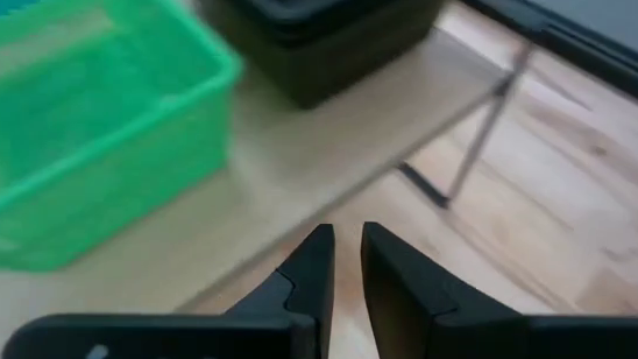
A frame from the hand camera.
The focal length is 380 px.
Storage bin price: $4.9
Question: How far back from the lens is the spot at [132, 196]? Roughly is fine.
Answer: 14 cm

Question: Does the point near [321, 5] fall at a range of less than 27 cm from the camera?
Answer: yes

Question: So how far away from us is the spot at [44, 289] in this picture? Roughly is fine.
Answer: 15 cm

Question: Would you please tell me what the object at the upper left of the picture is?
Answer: It looks like a green plastic basket.

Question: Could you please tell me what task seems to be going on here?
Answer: The gripper appears to be empty and near a surface with containers on it, but the exact task isn't clear from this photo.

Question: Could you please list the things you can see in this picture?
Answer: I can see a green basket, a dark box-like container, a pale flat surface, a wooden floor, a thin dark metal support and the black gripper fingers.

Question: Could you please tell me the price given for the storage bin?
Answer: The storage bin's price is given as $4.9.

